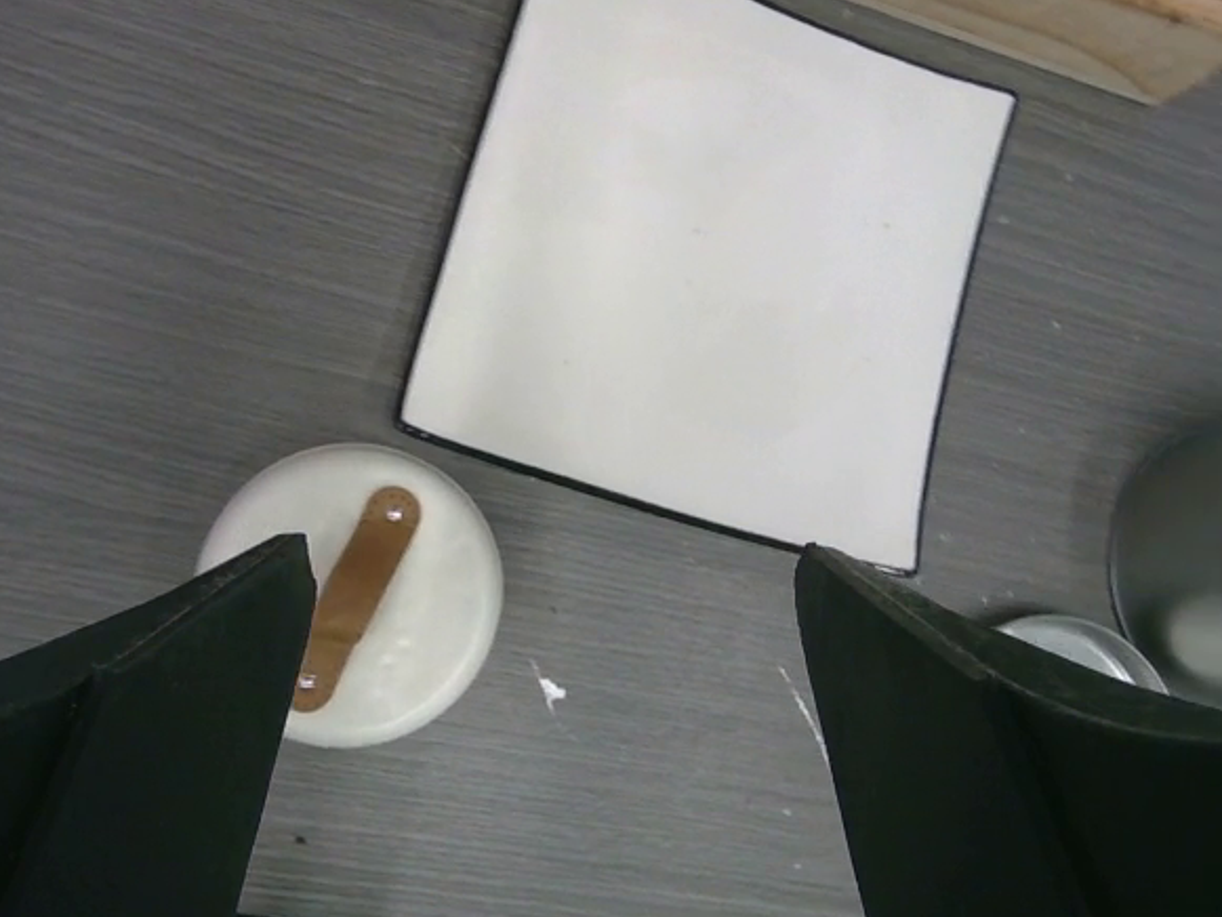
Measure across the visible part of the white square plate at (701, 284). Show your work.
Actual span ~ 21.1 cm
Edge pixels: (652, 505), (795, 19)
Span in pixels = sqrt((795 - 652)**2 + (505 - 19)**2) = 507 px
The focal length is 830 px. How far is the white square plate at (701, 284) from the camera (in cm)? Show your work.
Distance = focal length * actual span / span in pixels = 830 * 21.1 / 507 = 34.5 cm
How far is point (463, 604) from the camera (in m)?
0.293
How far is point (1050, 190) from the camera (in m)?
0.376
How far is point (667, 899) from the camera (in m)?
0.327
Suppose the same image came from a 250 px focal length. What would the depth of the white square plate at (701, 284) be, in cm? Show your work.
Distance = focal length * actual span / span in pixels = 250 * 21.1 / 507 = 10.4 cm
